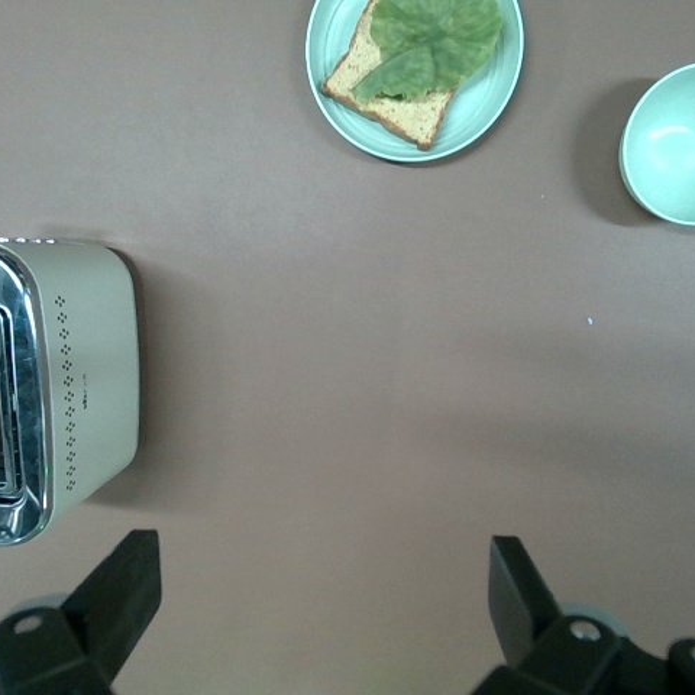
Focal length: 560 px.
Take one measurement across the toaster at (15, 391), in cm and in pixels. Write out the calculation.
True size ≈ 25.7 cm
Opposite edges: (15, 238), (15, 543)
Size in pixels = 543 − 238 = 305 px
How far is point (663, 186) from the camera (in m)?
0.53
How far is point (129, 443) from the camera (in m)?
0.59
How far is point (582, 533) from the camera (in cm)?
60.2
